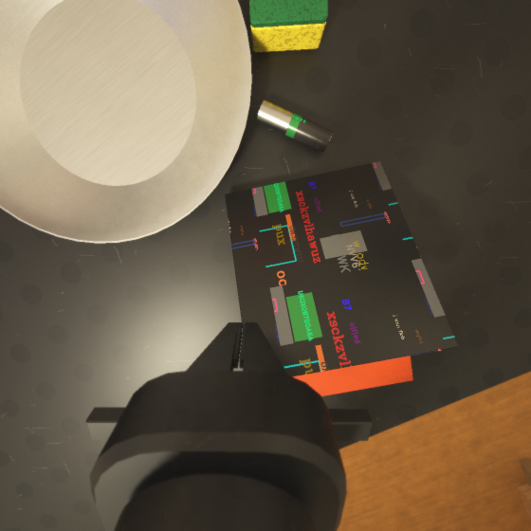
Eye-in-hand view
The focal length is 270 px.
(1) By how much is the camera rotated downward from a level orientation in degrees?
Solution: 80°
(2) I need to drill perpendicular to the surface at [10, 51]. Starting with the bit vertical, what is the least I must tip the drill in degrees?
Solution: 28°
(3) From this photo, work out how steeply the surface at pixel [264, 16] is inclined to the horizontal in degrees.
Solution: 2°
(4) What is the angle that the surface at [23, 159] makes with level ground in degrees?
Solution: 30°
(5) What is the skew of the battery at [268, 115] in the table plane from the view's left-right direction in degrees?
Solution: 23°
